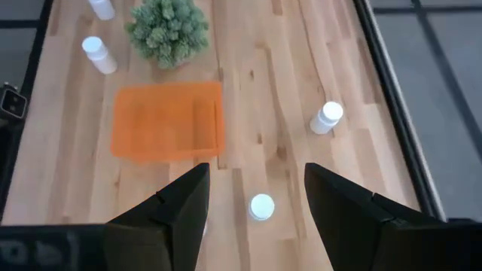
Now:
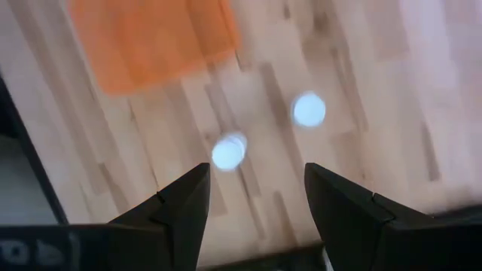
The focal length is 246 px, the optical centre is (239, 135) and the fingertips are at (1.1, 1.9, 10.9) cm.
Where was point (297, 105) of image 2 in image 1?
[253, 199]
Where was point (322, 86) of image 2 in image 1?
[275, 195]
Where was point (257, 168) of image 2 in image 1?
[209, 255]
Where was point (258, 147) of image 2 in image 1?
[215, 233]
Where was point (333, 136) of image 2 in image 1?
[278, 239]
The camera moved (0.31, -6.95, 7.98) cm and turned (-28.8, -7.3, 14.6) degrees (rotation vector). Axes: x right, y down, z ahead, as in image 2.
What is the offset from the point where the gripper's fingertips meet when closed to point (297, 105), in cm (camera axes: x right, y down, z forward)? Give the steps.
Match in image 1: (253, 199)
Lens distortion: small
Corrected for the turn = (253, 199) rotated by (28.8, 7.3, -14.6) degrees = (285, 64)
Shift in y = 64 - 105 = -41 px
Pixels from centre = 64 - 135 = -71 px
Depth = (focal length * move down - pixels from centre * move ahead) / shift = (246 * (-6.95) - (-71) * 7.98) / (-41) = (-1709.7 - (-566.58)) / (-41) = -1143.12 / (-41) = 27.9 cm
Right of the camera = (x - centre x) * depth / focal length = (297 - 239) * 27.9 / 246 = 6.6 cm
Down from the camera = (y - centre y) * depth / focal length = (105 - 135) * 27.9 / 246 = -3.4 cm
From the fingertips = (right, down, depth) - fingertips = (6.6, -3.4, 27.9) - (1.1, 1.9, 10.9) = (5.5, -5.3, 17.0) cm
Is that point where the fingertips would close? no
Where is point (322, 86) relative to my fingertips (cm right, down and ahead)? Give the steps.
Match in image 1: (275, 195)
Lens distortion: small
Corrected for the turn = (275, 195) rotated by (28.8, 7.3, -14.6) degrees = (307, 54)
Shift in y = 54 - 86 = -32 px
Pixels from centre = 54 - 135 = -81 px
Depth = (focal length * move down - pixels from centre * move ahead) / shift = (246 * (-6.95) - (-81) * 7.98) / (-32) = (-1709.7 - (-646.38)) / (-32) = -1063.32 / (-32) = 33.2 cm
Right of the camera = (x - centre x) * depth / focal length = (322 - 239) * 33.2 / 246 = 11.2 cm
Down from the camera = (y - centre y) * depth / focal length = (86 - 135) * 33.2 / 246 = -6.6 cm
From the fingertips = (right, down, depth) - fingertips = (11.2, -6.6, 33.2) - (1.1, 1.9, 10.9) = (10.1, -8.5, 22.3) cm
Is that point where the fingertips would close? no
